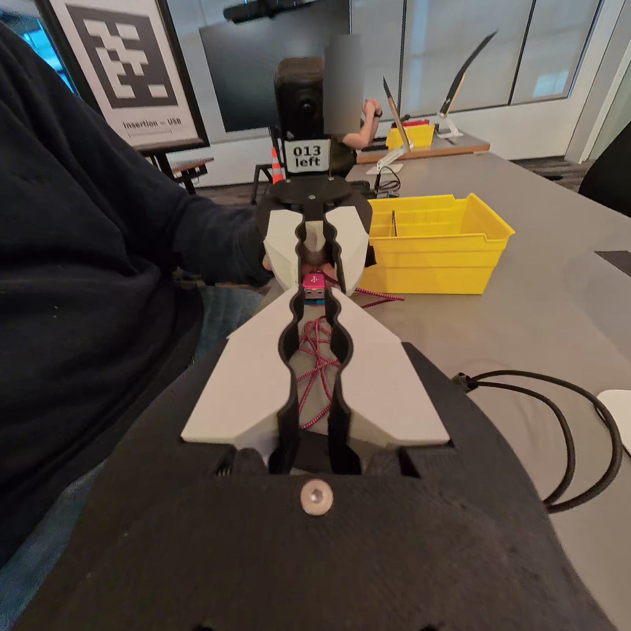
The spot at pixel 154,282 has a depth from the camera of 15.1 inches.
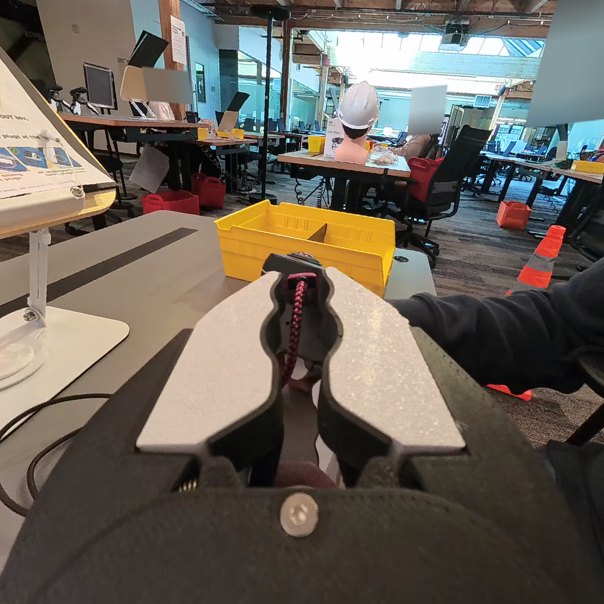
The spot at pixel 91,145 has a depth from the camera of 108.8 inches.
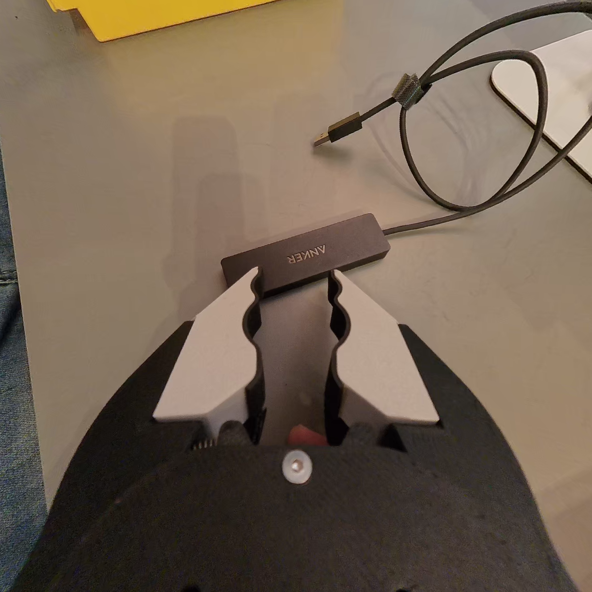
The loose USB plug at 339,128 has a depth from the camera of 7.2 inches.
